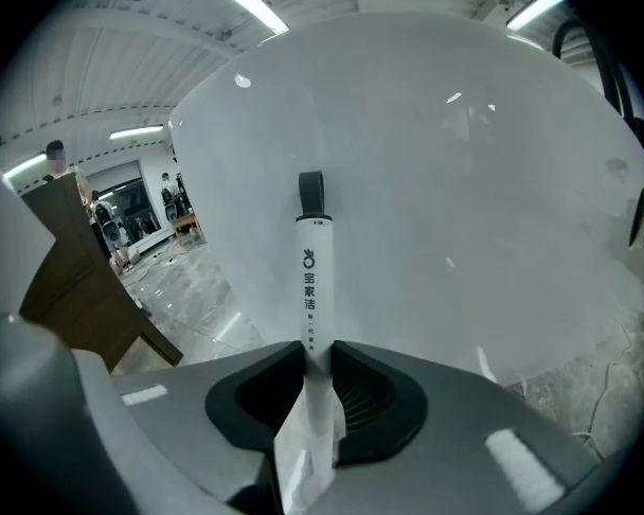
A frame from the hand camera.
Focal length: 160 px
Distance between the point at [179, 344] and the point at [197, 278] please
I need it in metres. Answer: 0.632
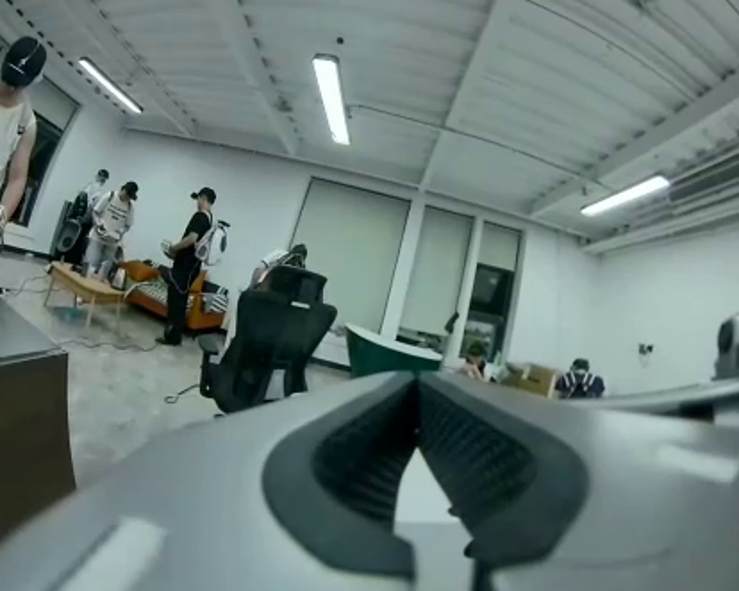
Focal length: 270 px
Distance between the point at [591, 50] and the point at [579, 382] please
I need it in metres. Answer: 2.475
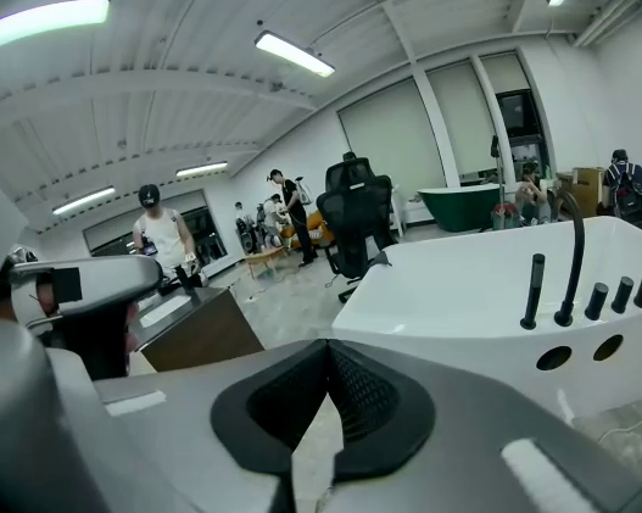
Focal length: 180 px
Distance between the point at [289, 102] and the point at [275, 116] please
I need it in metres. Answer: 0.784
